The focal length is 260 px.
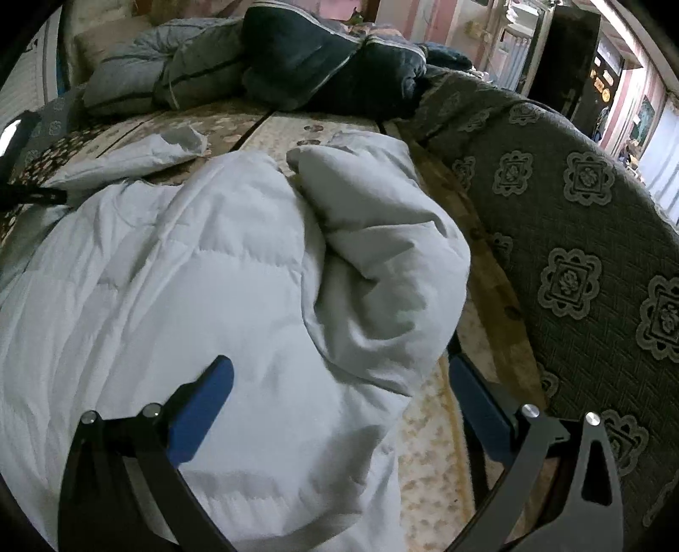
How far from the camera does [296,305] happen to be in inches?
6.57

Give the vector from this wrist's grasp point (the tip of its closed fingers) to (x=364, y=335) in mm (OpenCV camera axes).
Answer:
(15, -2, 30)

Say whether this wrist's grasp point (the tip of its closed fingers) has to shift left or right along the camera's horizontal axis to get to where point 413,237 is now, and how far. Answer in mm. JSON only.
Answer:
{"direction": "right", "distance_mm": 49}

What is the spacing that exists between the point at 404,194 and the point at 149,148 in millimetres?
374

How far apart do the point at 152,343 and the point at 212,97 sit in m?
0.876

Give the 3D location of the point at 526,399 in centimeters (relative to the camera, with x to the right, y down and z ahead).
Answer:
(17.3, 11.1, 17.7)

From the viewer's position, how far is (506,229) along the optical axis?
0.931ft

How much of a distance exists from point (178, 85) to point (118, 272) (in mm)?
802

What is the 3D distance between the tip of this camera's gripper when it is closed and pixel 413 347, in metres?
0.045

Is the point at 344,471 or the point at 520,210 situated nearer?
the point at 344,471

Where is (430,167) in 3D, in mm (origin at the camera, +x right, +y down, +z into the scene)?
(170, -208, 433)

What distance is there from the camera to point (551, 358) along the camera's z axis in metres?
0.186

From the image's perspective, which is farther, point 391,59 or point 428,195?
point 391,59

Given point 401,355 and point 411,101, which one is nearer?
point 401,355

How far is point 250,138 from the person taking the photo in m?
0.457

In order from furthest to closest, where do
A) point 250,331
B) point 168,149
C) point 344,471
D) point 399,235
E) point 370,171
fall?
point 168,149 > point 370,171 > point 399,235 > point 250,331 > point 344,471

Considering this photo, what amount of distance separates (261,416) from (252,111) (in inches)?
28.90

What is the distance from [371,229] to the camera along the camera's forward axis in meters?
0.193

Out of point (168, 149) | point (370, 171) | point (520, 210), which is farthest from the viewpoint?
point (168, 149)

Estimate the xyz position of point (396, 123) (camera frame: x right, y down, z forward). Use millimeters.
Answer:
(156, -426, 612)

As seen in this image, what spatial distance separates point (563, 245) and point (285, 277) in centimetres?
28.0

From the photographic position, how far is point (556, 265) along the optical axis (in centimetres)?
20.6

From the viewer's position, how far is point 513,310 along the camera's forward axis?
23.9cm

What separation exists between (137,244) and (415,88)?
0.734m

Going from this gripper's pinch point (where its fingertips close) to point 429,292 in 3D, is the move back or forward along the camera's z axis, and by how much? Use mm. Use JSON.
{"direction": "forward", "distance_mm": 26}

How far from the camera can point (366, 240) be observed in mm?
193

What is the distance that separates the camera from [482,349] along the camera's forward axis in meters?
0.219
